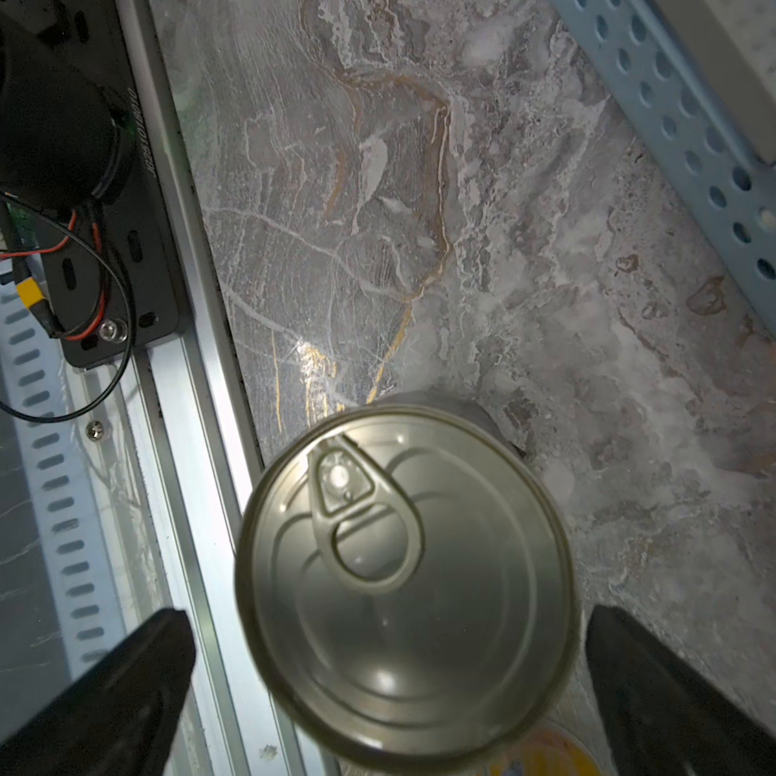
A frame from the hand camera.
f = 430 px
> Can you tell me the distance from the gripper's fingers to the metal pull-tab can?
1.1 cm from the fingertips.
